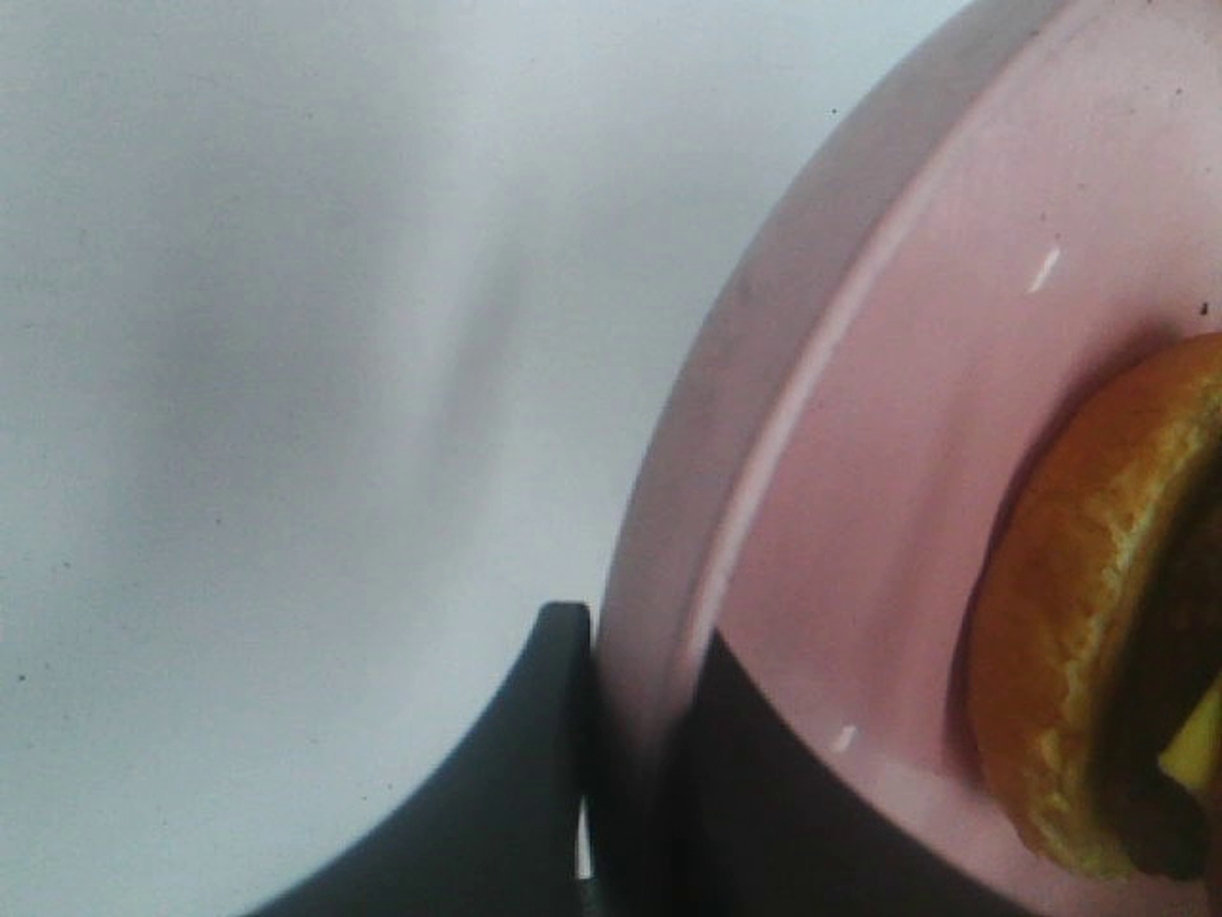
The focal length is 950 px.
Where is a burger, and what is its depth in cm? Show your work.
Position in the image: (1098, 652)
Edges: (1092, 398), (1092, 875)
Size in pixels = 875 - 398 = 477 px
Physical size: about 7.0 cm
Depth = focal length * physical size / size in pixels = 950 * 7.0 / 477 = 13.9 cm
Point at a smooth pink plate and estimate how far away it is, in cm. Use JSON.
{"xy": [841, 480], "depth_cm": 12.9}
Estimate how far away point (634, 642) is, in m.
0.089
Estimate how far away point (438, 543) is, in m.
0.238
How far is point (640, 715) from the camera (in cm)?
8.8
